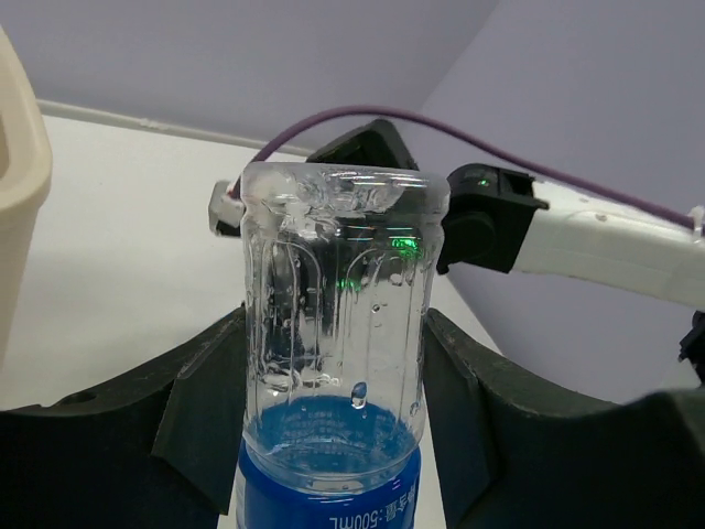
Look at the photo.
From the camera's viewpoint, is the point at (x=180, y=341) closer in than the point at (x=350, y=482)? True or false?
False.
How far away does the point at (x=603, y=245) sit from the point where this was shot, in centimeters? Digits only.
29.6
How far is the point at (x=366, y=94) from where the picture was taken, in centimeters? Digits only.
88.6
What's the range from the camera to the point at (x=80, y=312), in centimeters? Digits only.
43.1
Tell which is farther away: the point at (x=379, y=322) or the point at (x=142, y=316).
point at (x=142, y=316)
